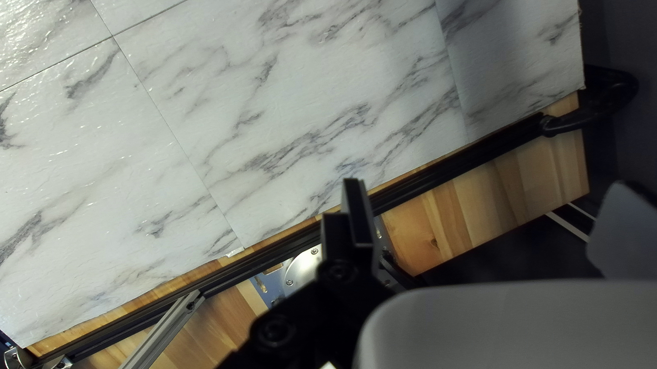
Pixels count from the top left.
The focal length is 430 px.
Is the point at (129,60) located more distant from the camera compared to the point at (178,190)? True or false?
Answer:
false
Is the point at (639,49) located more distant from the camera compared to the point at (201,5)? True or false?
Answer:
true
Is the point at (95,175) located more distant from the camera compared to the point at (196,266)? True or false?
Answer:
false
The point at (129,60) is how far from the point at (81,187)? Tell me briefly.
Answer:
About 150 mm.
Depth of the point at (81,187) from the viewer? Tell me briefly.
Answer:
Approximately 445 mm.
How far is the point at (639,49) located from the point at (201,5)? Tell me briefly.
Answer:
approx 503 mm
